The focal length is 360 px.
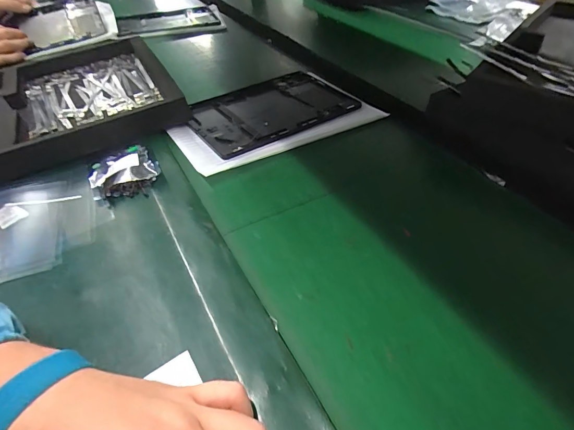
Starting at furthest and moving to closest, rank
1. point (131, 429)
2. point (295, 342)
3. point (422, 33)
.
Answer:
point (422, 33)
point (295, 342)
point (131, 429)

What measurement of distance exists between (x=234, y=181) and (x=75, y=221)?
17.4 cm

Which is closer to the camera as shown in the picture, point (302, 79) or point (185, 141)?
point (185, 141)

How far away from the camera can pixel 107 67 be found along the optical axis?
0.62 meters

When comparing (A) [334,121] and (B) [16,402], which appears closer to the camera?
(B) [16,402]

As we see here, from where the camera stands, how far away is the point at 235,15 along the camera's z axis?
2.974 ft

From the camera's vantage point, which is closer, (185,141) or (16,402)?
(16,402)

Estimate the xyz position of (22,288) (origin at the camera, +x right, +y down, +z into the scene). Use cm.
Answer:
(-23.7, 6.6, 32.1)

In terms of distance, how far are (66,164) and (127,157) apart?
0.239 feet

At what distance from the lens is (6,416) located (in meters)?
0.18

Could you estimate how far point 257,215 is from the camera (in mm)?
372

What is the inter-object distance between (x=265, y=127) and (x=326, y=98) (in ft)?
0.42

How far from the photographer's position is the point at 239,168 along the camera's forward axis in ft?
1.41

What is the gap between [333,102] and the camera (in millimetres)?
527

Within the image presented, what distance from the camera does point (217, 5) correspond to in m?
0.91

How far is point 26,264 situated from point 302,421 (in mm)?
286

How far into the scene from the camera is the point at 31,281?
1.064 ft

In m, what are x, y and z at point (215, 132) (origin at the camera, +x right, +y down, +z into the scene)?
(-0.099, -0.113, 0.493)

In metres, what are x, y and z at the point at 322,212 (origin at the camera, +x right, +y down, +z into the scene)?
(0.037, -0.002, 0.370)

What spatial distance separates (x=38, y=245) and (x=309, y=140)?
0.33m

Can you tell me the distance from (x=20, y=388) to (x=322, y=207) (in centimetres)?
27.7

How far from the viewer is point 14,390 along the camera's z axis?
0.19 metres

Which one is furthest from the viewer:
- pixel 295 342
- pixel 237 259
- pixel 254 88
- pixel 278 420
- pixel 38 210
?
pixel 254 88
